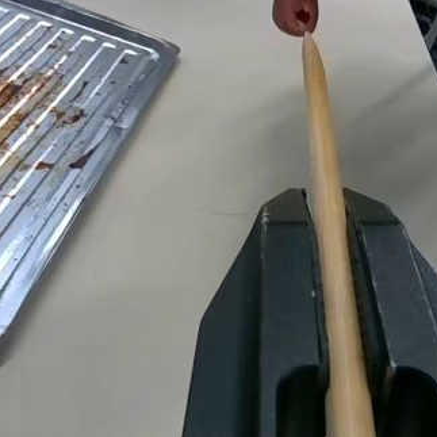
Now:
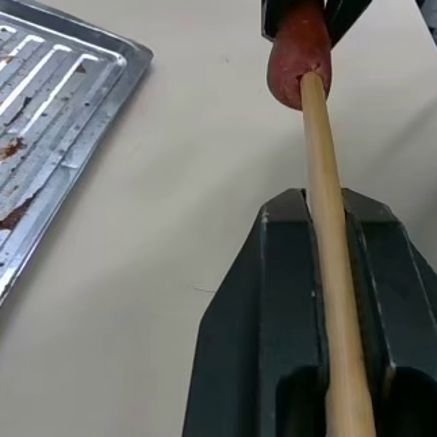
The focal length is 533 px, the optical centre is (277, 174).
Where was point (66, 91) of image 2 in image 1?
[114, 77]
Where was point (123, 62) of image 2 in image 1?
[156, 56]
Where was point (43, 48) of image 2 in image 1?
[95, 45]
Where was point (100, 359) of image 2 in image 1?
[147, 251]
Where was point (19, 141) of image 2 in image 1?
[81, 111]
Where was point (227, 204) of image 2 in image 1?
[239, 158]
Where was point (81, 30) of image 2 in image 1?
[123, 31]
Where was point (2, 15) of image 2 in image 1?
[61, 21]
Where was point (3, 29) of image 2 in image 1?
[63, 31]
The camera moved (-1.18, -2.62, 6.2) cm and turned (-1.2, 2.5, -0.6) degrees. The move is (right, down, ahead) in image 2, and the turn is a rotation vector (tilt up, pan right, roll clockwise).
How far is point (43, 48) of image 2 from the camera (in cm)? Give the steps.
Match in image 1: (95, 45)
Lens distortion: small
With the camera's turn undone = (95, 45) rotated by (1.2, -2.5, 0.6) degrees = (69, 29)
Disparity in x = 69 - 43 = 26 px
Pixels from centre = 69 - 277 = -208 px
Depth = (focal length · move right - pixels from centre · move ahead) / disparity = (533 · (-1.18) - (-208) · 6.2) / 26 = (-628.94 - (-1289.6)) / 26 = 660.66 / 26 = 25.4 cm
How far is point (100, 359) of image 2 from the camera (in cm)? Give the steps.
Match in image 1: (147, 251)
Lens distortion: small
With the camera's turn undone = (147, 251) rotated by (1.2, -2.5, 0.6) degrees = (122, 239)
Disparity in y = 239 - 359 = -120 px
Pixels from centre = 239 - 174 = 65 px
Depth = (focal length · move down - pixels from centre · move ahead) / disparity = (533 · (-2.62) - 65 · 6.2) / (-120) = (-1396.46 - 403) / (-120) = -1799.46 / (-120) = 15.0 cm
